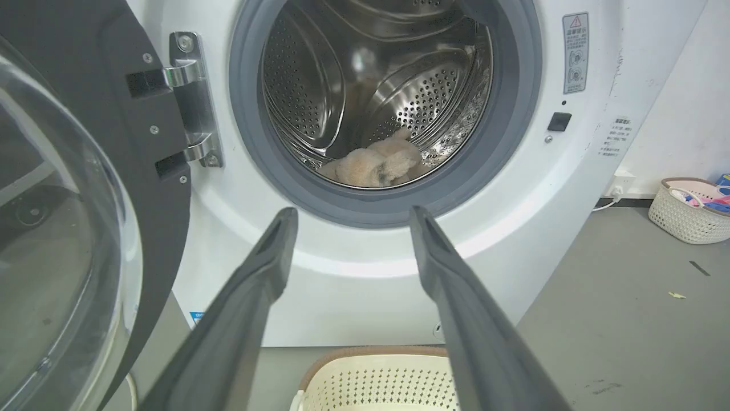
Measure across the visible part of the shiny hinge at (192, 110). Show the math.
True size: about 14.0 cm
Edge pixels: (177, 31), (203, 166)
Size in the image = sqrt((203 - 177)^2 + (166 - 31)^2) = 137 px
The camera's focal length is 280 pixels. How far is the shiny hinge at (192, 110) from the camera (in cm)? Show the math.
Depth = focal length * true size / size in the image = 280 * 14.0 / 137 = 28.6 cm
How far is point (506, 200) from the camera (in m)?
0.381
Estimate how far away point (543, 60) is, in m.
0.287
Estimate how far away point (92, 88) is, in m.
0.185
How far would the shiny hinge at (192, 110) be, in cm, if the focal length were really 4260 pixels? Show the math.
Depth = focal length * true size / size in the image = 4260 * 14.0 / 137 = 435.3 cm
